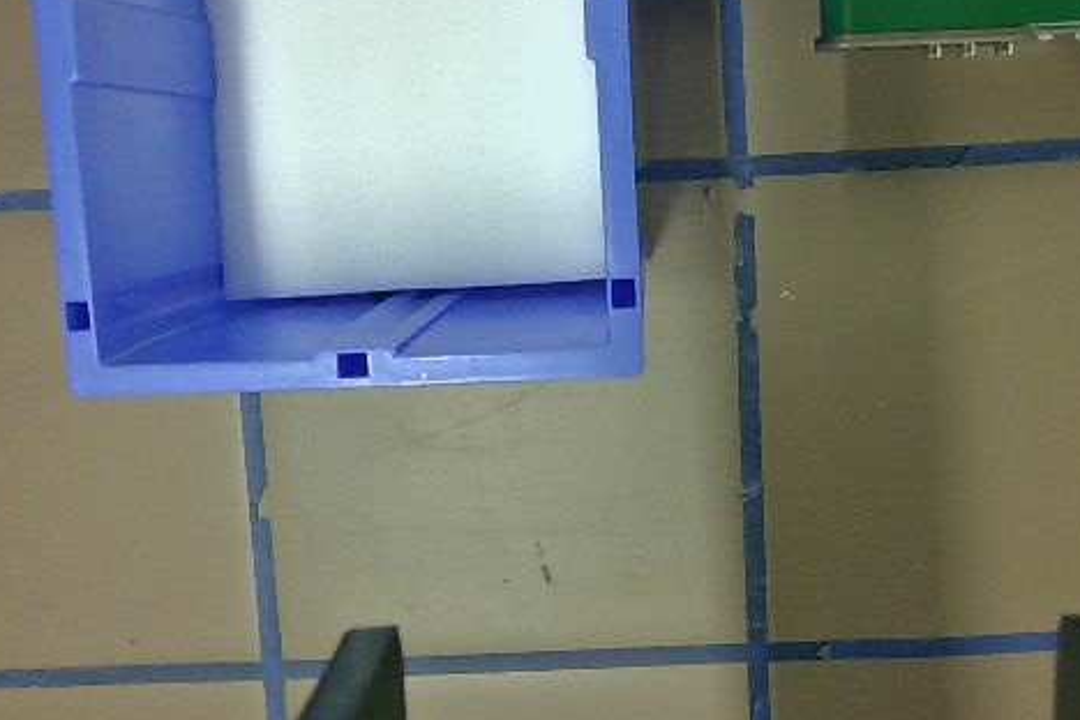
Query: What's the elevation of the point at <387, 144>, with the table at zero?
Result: It's 3.3 centimeters up.
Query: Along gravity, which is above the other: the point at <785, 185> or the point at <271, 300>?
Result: The point at <271, 300> is higher.
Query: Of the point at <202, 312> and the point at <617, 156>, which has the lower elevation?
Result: The point at <202, 312> is lower.
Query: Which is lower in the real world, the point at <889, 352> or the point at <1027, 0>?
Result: The point at <889, 352> is lower.
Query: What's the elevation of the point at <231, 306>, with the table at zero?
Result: It's 4.1 centimeters up.
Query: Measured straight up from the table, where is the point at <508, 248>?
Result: Its height is 3.4 centimeters.
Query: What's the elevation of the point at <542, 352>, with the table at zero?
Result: It's 13.7 centimeters up.
